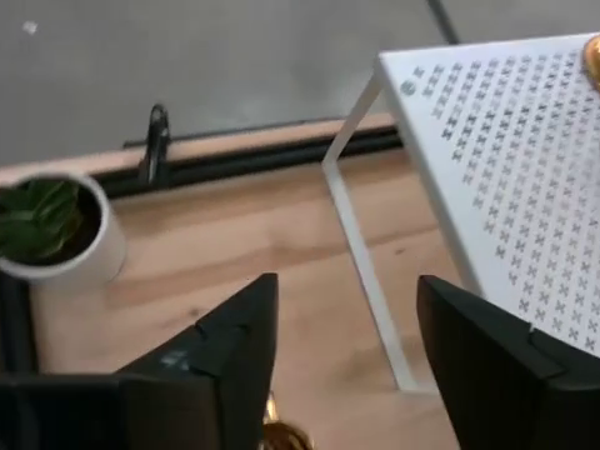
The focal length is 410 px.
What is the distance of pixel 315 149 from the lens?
0.395 meters

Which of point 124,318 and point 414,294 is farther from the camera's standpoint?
point 414,294

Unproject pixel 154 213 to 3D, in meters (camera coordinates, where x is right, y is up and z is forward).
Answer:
(-0.127, 0.010, 0.356)

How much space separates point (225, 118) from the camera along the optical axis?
1.362 m

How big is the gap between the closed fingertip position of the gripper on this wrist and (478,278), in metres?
0.148

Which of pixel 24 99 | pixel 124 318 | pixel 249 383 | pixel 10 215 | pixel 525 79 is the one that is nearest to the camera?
pixel 249 383

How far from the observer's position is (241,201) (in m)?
0.375

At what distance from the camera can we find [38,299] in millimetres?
321

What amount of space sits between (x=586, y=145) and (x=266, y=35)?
1429mm

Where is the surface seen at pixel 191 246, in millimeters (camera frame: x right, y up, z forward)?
(-94, -19, 355)

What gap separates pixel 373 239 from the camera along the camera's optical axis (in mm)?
396

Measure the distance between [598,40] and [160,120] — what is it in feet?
1.172

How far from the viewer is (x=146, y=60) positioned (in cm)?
137.7

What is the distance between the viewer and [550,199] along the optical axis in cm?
25.6

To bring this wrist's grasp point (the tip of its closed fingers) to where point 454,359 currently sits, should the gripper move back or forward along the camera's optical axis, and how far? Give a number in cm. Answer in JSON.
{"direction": "back", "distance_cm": 2.8}

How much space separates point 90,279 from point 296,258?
168 mm

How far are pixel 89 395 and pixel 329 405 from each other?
335 millimetres

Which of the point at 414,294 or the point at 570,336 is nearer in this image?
the point at 570,336

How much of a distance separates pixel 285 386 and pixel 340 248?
0.436 ft

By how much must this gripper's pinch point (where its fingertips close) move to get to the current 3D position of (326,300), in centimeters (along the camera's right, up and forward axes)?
(1.1, -4.9, 25.8)

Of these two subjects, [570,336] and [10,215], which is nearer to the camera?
[570,336]

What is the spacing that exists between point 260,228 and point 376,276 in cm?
11.9

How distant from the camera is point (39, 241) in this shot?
26.0 centimetres

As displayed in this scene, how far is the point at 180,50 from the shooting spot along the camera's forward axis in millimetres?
1418

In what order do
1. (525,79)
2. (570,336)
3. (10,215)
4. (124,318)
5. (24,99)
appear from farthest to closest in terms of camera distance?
(24,99) > (124,318) > (525,79) > (10,215) > (570,336)

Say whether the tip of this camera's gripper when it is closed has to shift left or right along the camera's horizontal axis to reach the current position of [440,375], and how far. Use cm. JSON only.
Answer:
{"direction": "right", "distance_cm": 1.8}

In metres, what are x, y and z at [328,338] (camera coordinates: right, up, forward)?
(0.025, -0.100, 0.356)
